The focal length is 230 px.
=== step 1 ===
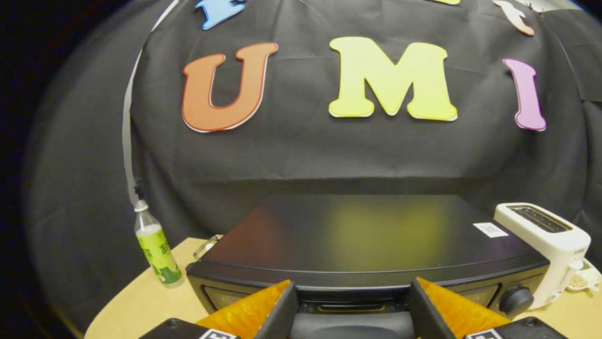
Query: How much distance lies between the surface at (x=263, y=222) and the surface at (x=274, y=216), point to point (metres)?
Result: 0.021 m
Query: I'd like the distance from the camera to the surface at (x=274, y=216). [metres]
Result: 0.268 m
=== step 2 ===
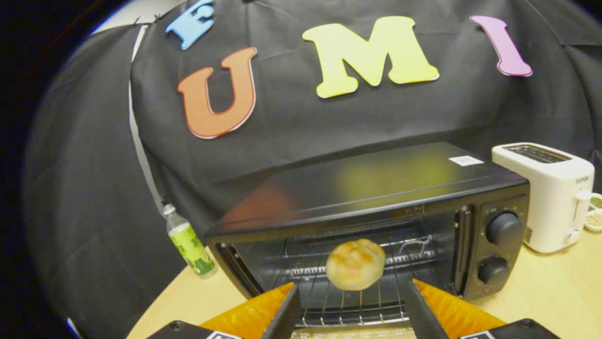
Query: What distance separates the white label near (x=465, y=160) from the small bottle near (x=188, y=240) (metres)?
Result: 0.520 m
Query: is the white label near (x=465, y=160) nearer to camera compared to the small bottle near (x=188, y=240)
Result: Yes
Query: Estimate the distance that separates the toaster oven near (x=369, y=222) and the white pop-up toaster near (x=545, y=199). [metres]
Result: 0.264 m
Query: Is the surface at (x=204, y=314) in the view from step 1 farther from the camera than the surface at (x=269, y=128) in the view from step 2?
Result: No
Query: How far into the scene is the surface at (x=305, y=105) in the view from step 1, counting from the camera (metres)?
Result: 0.557 m
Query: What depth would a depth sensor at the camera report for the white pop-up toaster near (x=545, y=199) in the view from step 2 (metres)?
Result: 0.162 m
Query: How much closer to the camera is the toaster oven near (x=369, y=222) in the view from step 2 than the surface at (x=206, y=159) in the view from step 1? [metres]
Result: 0.432 m
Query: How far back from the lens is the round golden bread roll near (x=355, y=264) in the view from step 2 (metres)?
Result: 0.206 m
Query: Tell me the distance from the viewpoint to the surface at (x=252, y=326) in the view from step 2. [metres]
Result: 0.082 m
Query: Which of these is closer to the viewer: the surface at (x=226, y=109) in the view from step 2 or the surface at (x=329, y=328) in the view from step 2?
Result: The surface at (x=329, y=328) in the view from step 2
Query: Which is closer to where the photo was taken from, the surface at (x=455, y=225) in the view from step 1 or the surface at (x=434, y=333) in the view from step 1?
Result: The surface at (x=434, y=333) in the view from step 1
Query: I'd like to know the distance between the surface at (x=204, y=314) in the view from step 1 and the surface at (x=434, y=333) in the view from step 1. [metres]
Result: 0.377 m
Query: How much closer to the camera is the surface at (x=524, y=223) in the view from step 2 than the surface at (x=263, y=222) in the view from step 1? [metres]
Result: 0.132 m
